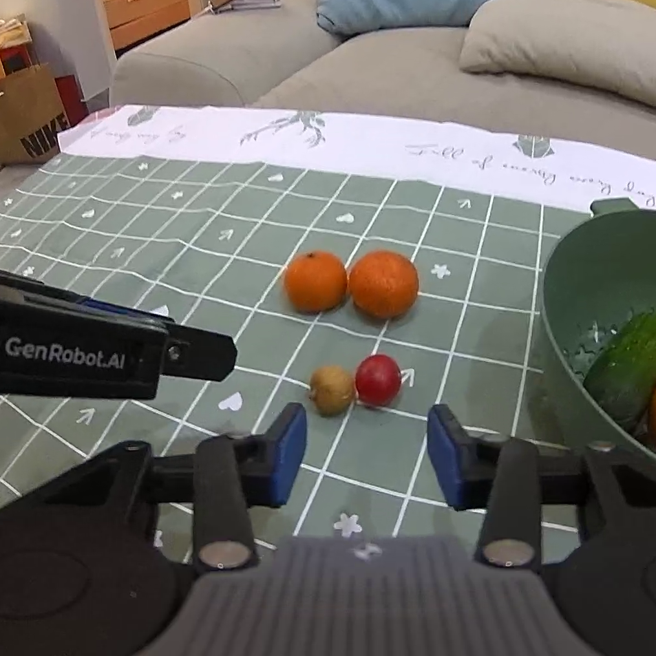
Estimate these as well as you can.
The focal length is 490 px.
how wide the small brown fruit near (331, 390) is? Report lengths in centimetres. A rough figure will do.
3 centimetres, roughly.
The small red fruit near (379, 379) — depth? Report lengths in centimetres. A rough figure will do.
That's 27 centimetres.
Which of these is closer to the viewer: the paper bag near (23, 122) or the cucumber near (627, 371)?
That would be the cucumber.
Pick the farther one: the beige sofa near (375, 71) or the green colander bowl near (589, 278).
The beige sofa is farther.
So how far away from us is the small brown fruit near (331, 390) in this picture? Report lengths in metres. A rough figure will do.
I'd estimate 0.26 metres.
